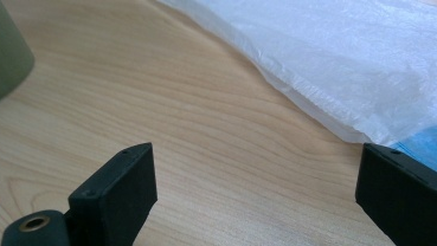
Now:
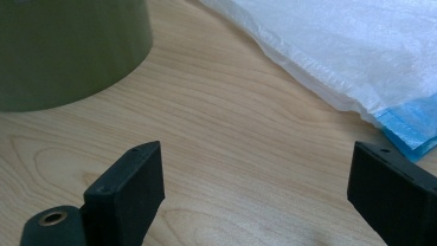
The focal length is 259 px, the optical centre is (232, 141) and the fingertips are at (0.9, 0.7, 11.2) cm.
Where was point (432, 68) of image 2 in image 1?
out of view
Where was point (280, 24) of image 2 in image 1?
[280, 48]
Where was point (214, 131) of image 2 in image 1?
[216, 169]
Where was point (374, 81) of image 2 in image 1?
[382, 110]
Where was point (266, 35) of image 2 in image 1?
[267, 61]
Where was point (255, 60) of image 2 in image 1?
[256, 87]
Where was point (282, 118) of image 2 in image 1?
[286, 152]
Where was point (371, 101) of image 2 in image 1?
[380, 134]
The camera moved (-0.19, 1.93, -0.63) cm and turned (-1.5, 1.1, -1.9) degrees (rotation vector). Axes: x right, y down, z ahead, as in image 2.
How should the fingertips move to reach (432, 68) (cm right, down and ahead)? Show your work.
Same point in image 1: out of view, so can't triangulate
Depth by eye ≈ 19.7 cm
Right of the camera ≈ 15.4 cm
Down from the camera ≈ -5.7 cm
Offset = (right, down, depth) - fingertips = (15.4, -5.7, 19.7) - (0.9, 0.7, 11.2) = (14.5, -6.4, 8.5) cm
Would the fingertips close on that exact spot? no
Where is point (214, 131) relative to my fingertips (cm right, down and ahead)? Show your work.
Same point in image 1: (216, 169)
Lens distortion: small
Without the rotation = (216, 169) rotated by (1.5, -1.1, 1.9) degrees = (210, 162)
Shift in y = 162 - 131 = 31 px
Pixels from centre = 162 - 141 = 21 px
Depth = (focal length · move down - pixels from centre · move ahead) / shift = (259 · 1.93 - 21 · (-0.63)) / 31 = (499.87 - (-13.23)) / 31 = 513.1 / 31 = 16.6 cm
Right of the camera = (x - centre x) · depth / focal length = (214 - 232) · 16.6 / 259 = -1.2 cm
Down from the camera = (y - centre y) · depth / focal length = (131 - 141) · 16.6 / 259 = -0.6 cm
Offset = (right, down, depth) - fingertips = (-1.2, -0.6, 16.6) - (0.9, 0.7, 11.2) = (-2.1, -1.3, 5.4) cm
Would the fingertips close on that exact spot? no
